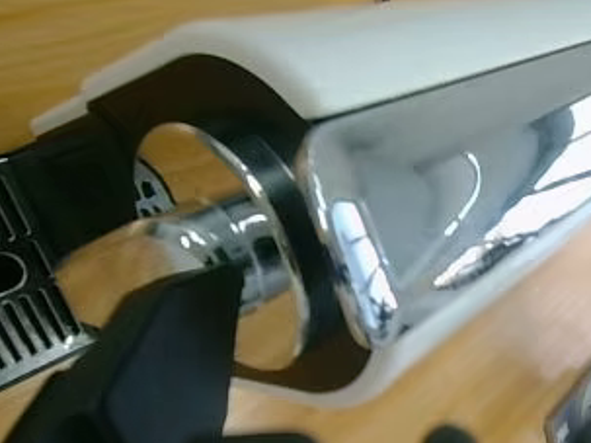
Query: How far from the camera would you say the spot at pixel (342, 381) is? Reply in plain English.
Result: Along the camera's viewing axis, the spot at pixel (342, 381) is 15.9 cm out.
Query: Depth of the spot at pixel (348, 363) from the viewer? Reply in plain English.
Result: The camera is separated from the spot at pixel (348, 363) by 15.5 cm.
Query: Which is closer: the spot at pixel (12, 139), the spot at pixel (295, 420)? Reply in plain English.
Result: Between the spot at pixel (12, 139) and the spot at pixel (295, 420), the one closer to the camera is the spot at pixel (12, 139).
Query: Distance from the spot at pixel (359, 391) to the spot at pixel (12, 139)? Reply in plain English.
Result: The distance of the spot at pixel (12, 139) from the spot at pixel (359, 391) is about 20.4 cm.
